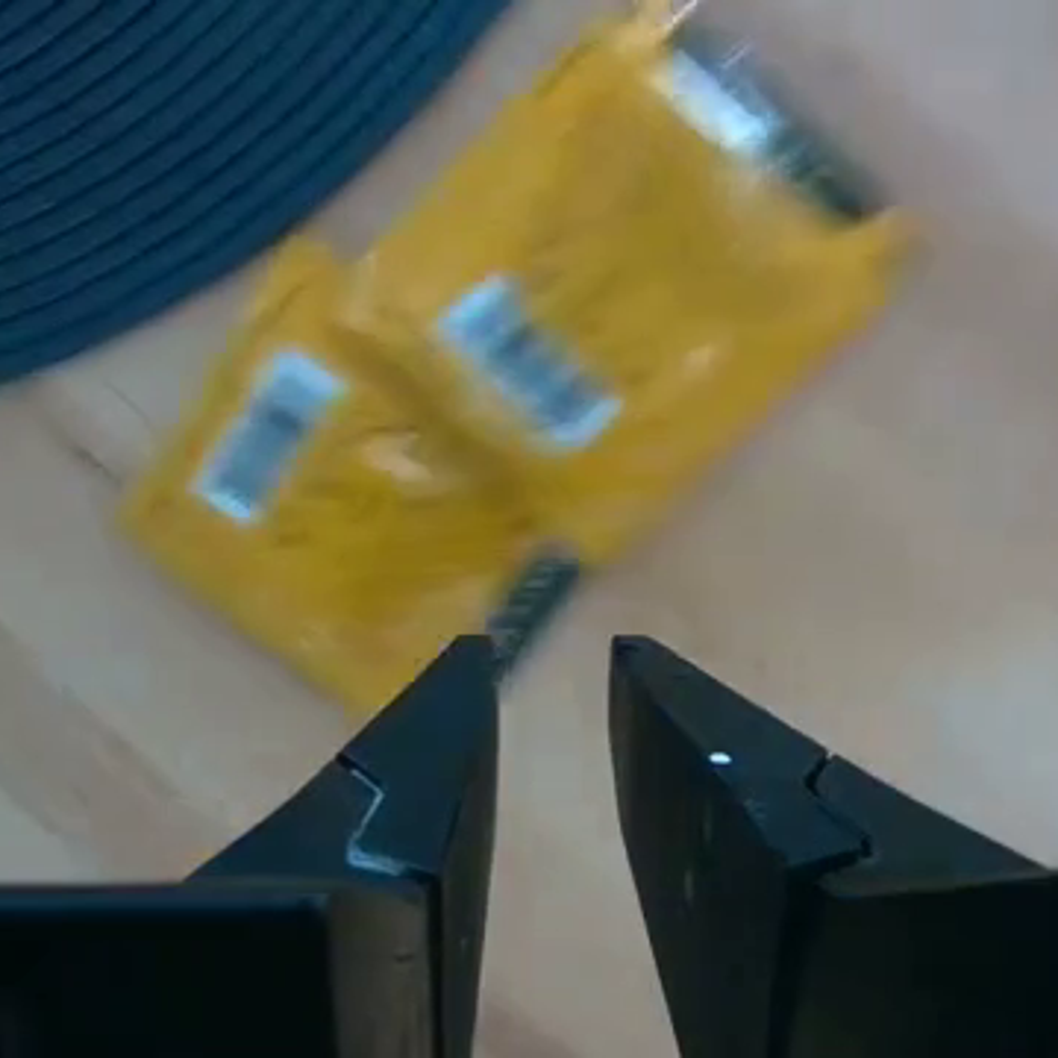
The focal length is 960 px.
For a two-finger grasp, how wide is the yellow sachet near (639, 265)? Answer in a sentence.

In reality, the yellow sachet near (639, 265) is 74mm wide.

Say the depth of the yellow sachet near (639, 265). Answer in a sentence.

The yellow sachet near (639, 265) is at a depth of 156mm.

